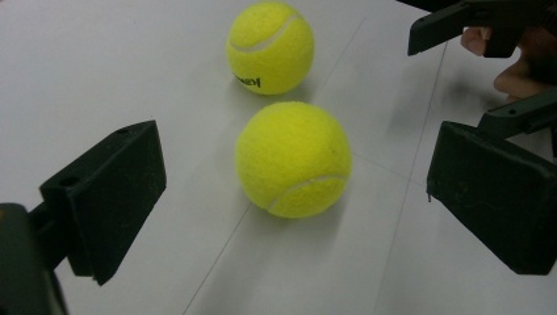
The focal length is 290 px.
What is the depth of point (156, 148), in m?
0.089
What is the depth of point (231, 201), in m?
0.181
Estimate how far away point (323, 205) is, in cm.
15.0
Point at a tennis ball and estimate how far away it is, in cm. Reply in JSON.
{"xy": [293, 147], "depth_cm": 13.6}
